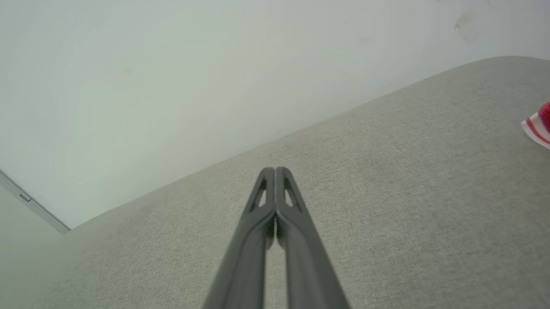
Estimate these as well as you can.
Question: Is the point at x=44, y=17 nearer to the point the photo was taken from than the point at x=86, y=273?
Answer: nope

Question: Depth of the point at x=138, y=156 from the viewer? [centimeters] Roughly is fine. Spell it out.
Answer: seventy-five centimetres

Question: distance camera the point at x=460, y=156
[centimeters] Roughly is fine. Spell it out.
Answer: twenty-five centimetres

